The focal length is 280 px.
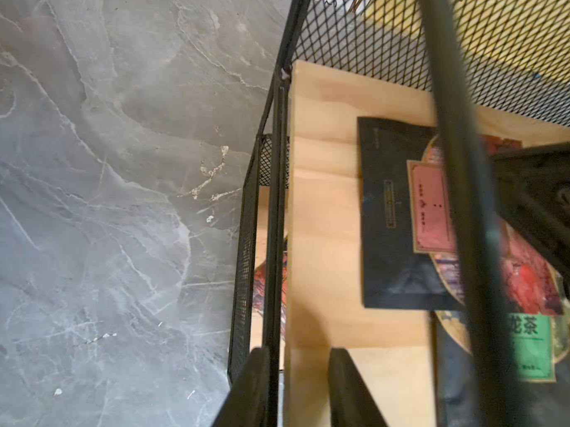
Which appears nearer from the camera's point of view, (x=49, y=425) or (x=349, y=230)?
(x=349, y=230)

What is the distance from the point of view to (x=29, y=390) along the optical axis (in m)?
0.206

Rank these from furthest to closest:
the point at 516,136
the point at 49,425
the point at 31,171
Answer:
the point at 31,171 > the point at 49,425 > the point at 516,136

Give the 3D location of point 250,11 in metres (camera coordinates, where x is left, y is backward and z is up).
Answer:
(0.041, -0.335, 0.229)

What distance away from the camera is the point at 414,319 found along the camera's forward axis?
105 millimetres

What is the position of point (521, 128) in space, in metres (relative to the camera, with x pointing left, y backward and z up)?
(-0.140, -0.160, 0.047)

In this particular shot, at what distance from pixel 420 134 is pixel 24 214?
29.2 centimetres

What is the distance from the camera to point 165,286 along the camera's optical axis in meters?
0.242

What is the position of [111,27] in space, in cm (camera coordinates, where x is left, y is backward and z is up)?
(17.4, -28.3, 17.6)

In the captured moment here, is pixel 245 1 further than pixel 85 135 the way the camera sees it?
Yes

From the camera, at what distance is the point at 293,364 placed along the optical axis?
90mm

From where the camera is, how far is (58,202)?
0.777ft

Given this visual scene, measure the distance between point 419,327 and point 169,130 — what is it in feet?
0.861

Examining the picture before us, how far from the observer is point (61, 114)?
25.3 centimetres

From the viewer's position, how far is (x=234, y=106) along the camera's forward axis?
0.299 m

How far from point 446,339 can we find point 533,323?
0.167ft

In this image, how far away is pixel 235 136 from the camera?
291mm

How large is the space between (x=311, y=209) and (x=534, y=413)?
116 mm

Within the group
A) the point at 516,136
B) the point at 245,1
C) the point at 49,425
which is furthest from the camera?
the point at 245,1

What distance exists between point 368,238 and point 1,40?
1.170 ft

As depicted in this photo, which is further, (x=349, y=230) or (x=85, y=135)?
(x=85, y=135)

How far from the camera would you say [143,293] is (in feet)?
0.776

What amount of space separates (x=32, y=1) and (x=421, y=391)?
0.417 metres
